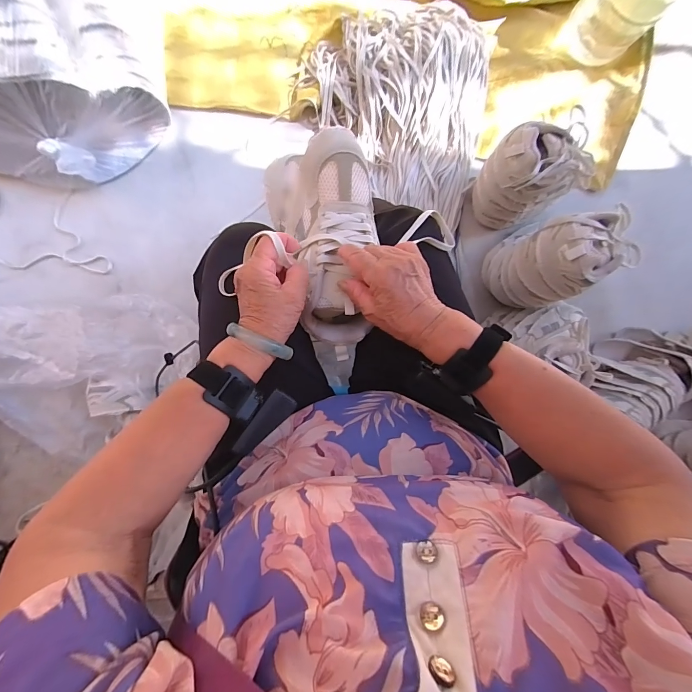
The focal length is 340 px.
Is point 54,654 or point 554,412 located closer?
point 54,654

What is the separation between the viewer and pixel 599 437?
249 mm

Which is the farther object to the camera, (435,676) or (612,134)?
(612,134)

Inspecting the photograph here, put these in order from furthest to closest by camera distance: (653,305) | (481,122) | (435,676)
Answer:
(653,305), (481,122), (435,676)

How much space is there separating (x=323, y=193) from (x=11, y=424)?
793mm

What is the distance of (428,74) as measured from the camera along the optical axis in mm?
684

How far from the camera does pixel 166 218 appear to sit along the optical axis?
2.456ft

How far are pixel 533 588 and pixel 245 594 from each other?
0.16m

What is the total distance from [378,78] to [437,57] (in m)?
0.12

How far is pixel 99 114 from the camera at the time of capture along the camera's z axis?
614mm

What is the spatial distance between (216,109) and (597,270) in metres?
0.82

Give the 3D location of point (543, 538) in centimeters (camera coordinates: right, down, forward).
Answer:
(11.6, 11.3, 19.7)

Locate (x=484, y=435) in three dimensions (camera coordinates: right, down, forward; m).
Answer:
(0.157, 0.101, 0.379)

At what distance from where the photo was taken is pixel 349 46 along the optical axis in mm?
705

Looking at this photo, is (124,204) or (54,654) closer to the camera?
(54,654)

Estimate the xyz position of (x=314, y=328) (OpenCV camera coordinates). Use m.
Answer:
(-0.040, -0.022, 0.419)

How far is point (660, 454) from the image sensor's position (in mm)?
241

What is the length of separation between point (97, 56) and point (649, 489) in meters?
0.94

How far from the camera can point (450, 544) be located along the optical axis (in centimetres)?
20.0

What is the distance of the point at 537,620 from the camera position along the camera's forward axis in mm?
174

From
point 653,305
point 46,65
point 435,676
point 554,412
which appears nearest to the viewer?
point 435,676

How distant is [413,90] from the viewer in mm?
689

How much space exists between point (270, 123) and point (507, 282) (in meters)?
0.61
